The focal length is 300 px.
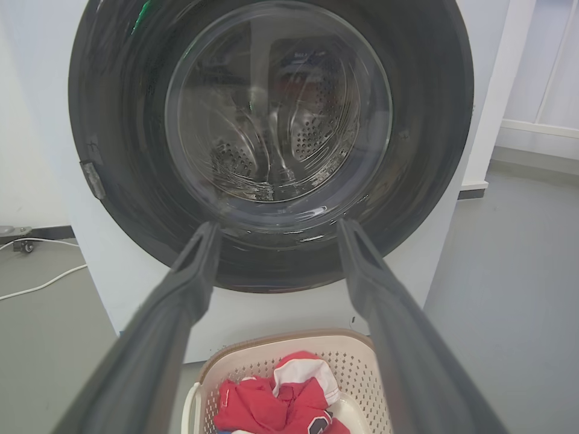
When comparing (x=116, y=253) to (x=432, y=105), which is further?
(x=116, y=253)

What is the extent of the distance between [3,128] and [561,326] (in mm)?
1610

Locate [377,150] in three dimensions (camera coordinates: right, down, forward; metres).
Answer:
(0.129, -0.097, 0.432)

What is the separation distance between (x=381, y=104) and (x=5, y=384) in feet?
2.93

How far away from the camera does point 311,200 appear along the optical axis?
49.4 centimetres

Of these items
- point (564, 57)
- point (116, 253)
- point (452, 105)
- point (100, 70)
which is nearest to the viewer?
point (100, 70)

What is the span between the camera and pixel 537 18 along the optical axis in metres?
1.32

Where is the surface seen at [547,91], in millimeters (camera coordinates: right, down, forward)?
(1351, -655, 1461)

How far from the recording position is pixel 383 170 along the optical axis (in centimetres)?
43.3

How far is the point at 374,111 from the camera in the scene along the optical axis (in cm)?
40.7

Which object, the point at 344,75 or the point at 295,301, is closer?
the point at 344,75

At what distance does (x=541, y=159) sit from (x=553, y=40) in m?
0.59

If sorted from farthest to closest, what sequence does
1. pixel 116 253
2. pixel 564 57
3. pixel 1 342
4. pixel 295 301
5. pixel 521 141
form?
1. pixel 521 141
2. pixel 564 57
3. pixel 1 342
4. pixel 295 301
5. pixel 116 253

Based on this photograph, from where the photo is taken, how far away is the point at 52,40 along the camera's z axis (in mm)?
305

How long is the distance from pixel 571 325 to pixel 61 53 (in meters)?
1.11

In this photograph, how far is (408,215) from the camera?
44.6cm

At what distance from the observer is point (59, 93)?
1.080 ft

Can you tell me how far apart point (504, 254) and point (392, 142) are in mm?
800

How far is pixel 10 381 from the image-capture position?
0.60 meters

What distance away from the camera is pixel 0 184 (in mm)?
923

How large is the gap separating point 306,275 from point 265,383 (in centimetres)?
18.8

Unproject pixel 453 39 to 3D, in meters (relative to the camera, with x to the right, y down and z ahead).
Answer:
(0.189, -0.205, 0.326)
